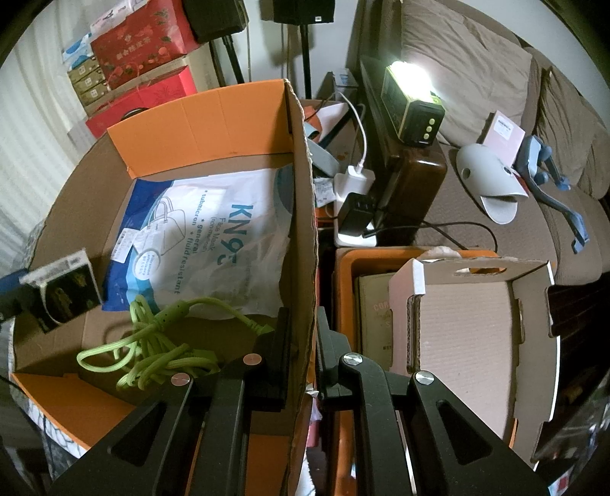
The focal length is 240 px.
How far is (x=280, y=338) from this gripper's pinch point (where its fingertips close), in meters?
0.040

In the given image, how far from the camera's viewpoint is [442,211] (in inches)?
16.96

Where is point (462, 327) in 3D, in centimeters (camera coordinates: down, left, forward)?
(7.1, -15.8, 18.0)

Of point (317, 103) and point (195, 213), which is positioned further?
point (317, 103)

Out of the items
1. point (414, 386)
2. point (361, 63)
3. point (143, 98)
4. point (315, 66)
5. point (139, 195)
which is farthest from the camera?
point (315, 66)

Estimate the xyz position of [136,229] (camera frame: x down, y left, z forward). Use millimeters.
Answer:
(-25, 173, 204)

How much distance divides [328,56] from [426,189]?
790 millimetres

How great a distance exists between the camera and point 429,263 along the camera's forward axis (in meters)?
0.151

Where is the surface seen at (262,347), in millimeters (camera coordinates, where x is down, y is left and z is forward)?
(38, 15, 88)

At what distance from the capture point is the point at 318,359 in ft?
0.253

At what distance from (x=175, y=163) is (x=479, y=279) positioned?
1.263 feet

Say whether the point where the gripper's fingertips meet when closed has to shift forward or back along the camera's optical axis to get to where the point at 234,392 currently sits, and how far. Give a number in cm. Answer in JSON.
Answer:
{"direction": "back", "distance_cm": 6.7}

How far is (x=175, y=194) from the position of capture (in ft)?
0.754

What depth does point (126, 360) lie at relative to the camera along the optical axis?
133mm

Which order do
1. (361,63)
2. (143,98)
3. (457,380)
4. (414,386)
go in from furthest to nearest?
(361,63) → (143,98) → (457,380) → (414,386)

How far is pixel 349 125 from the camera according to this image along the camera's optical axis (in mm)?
534

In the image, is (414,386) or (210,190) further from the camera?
(210,190)

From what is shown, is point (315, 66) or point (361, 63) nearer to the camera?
point (361, 63)

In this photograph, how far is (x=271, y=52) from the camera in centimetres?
67.0

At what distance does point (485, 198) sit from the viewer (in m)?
0.416

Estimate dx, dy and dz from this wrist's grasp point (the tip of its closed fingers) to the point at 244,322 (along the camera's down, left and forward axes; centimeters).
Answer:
(1.3, 4.1, 3.2)

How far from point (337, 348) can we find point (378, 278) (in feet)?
0.634

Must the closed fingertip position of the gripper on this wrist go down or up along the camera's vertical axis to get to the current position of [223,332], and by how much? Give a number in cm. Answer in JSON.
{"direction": "down", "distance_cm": 2.3}

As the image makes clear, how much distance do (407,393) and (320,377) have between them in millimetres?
32

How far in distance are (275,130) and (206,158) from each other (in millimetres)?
94

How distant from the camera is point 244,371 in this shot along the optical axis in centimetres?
7.2

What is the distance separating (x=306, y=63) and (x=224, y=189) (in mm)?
731
